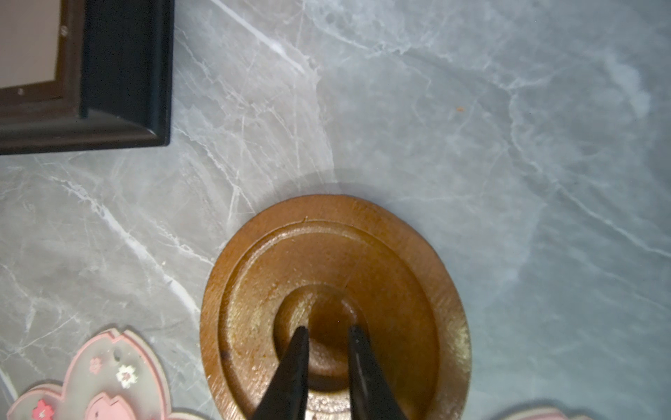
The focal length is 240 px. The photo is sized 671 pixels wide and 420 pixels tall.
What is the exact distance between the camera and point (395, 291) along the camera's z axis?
3.61 inches

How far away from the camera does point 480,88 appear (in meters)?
0.095

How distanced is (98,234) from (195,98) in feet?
0.296

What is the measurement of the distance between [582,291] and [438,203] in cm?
5.7

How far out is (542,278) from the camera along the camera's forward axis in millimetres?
88

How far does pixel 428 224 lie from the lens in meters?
0.097

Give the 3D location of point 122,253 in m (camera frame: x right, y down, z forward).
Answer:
(-0.111, 0.025, 0.127)

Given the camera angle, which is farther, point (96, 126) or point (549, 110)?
point (96, 126)

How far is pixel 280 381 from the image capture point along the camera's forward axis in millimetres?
66

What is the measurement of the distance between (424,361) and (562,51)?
0.399 ft

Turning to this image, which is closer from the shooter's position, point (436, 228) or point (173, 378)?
point (436, 228)

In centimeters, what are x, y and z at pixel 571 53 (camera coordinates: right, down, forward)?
(9.2, -5.3, 8.8)

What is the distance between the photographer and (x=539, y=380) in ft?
0.287

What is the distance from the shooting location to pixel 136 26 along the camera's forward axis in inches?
4.27

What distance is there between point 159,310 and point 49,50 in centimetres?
11.4

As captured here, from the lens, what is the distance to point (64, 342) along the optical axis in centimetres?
13.4

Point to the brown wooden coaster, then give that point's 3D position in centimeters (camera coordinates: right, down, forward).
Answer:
(399,261), at (2.8, 2.1, 9.1)
